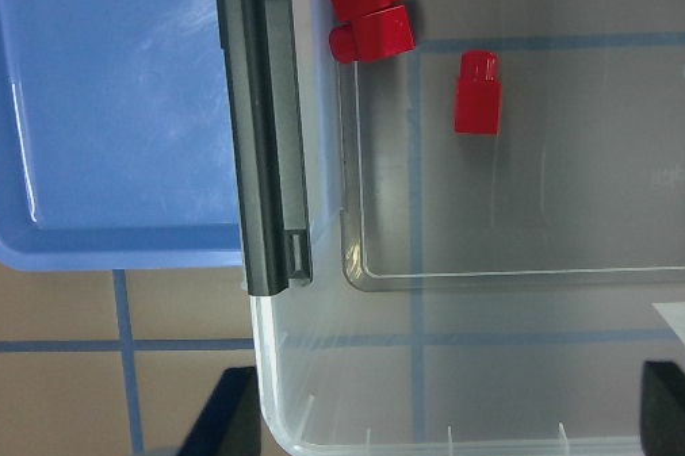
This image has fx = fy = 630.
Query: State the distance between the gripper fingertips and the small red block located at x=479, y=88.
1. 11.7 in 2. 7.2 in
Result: 1.
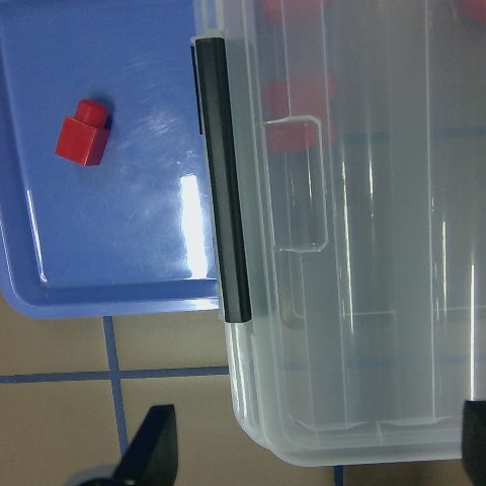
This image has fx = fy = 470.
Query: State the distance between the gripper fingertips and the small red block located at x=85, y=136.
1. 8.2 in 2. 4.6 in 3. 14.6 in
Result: 3.
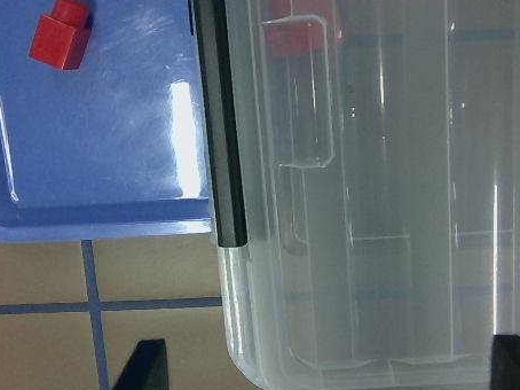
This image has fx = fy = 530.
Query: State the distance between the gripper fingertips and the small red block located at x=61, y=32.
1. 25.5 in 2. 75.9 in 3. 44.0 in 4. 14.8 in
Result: 4.
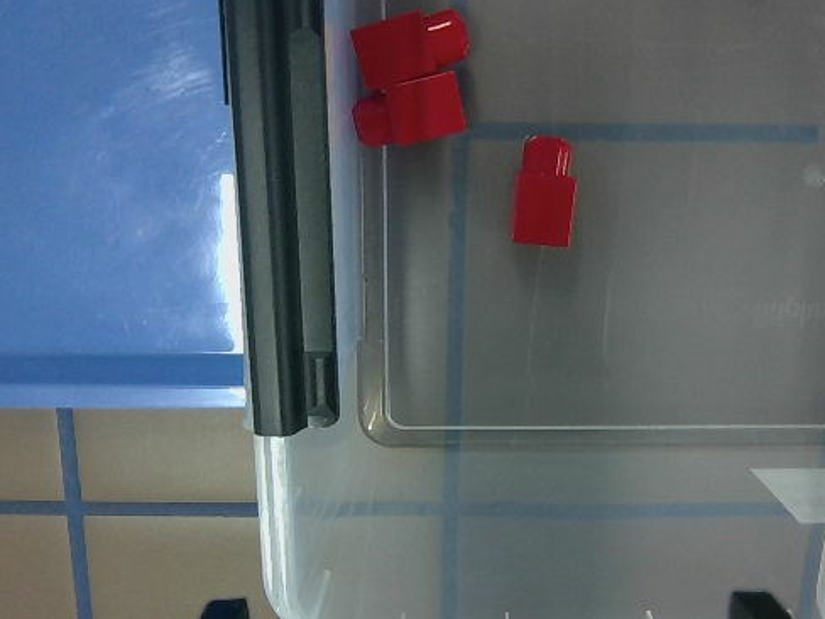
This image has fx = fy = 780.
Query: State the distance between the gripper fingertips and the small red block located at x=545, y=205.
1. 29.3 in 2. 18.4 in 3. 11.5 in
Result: 3.
